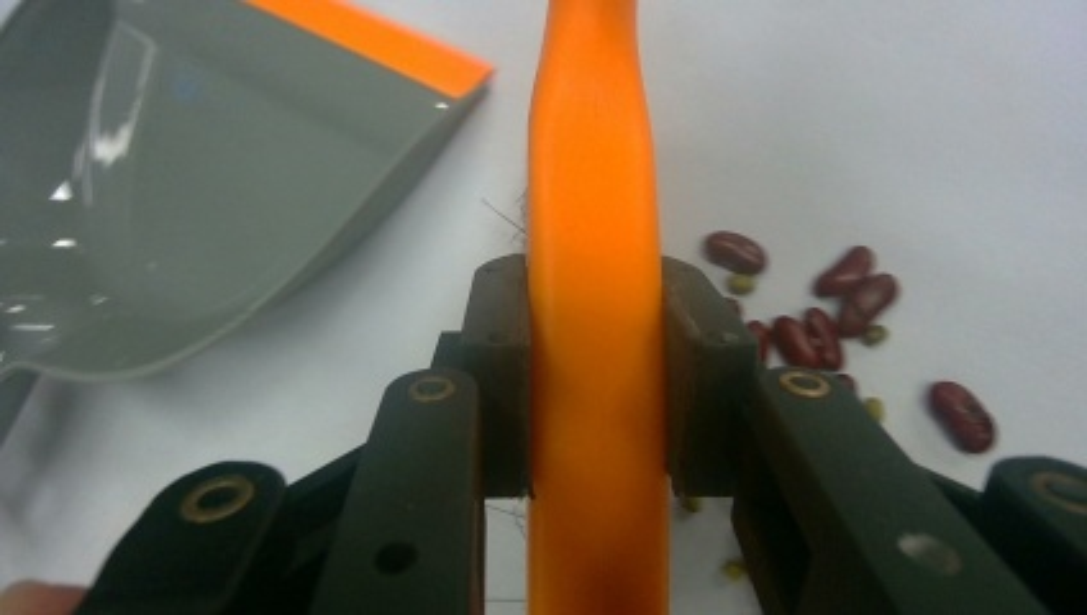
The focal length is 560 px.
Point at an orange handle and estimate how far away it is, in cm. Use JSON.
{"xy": [598, 513], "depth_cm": 8.1}
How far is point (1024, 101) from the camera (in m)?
0.133
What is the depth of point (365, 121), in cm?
18.2
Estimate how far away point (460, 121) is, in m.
0.172
